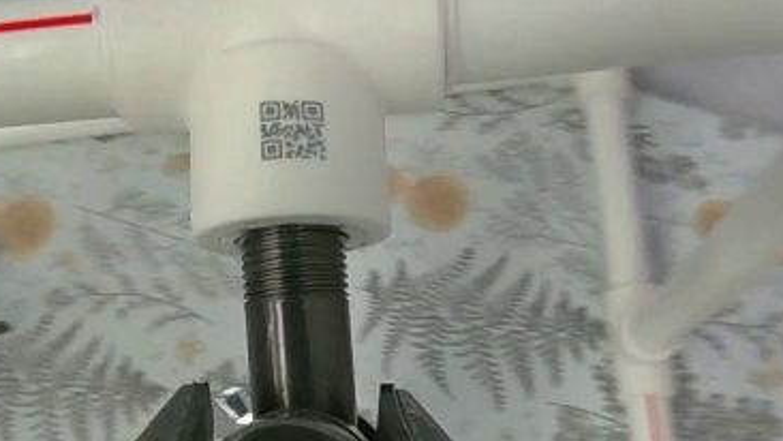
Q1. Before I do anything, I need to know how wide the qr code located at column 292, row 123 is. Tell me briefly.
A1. 1.1 centimetres wide.

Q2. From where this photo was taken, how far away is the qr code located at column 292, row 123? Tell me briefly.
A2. Depth: 14.4 centimetres.

